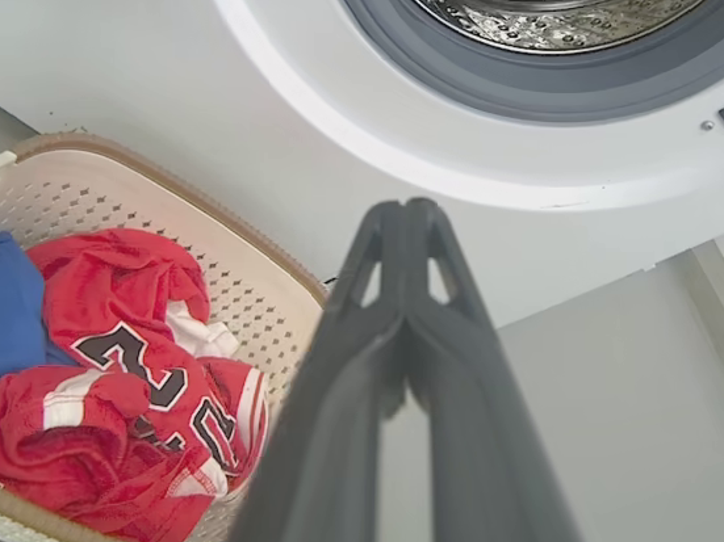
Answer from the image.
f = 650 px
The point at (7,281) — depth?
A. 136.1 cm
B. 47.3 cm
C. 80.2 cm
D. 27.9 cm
B

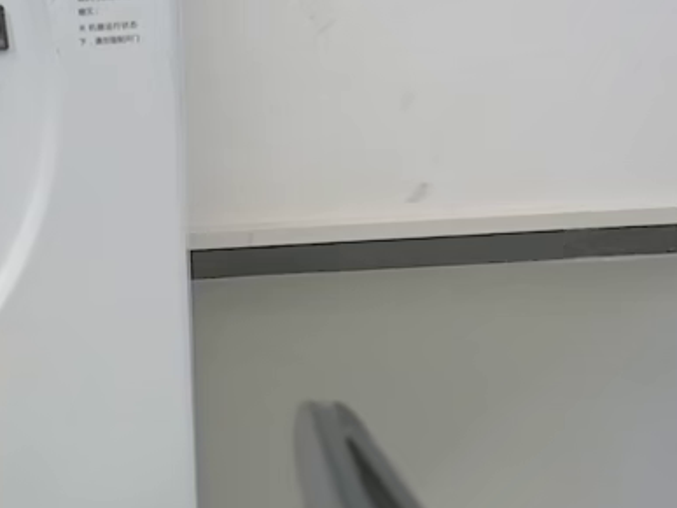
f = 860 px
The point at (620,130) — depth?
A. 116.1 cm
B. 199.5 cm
A

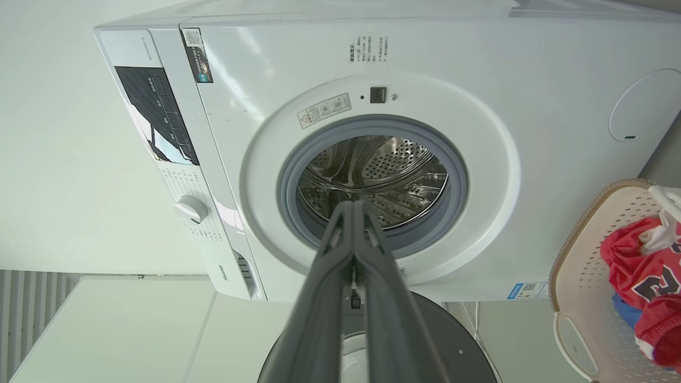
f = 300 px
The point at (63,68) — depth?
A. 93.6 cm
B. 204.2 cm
A

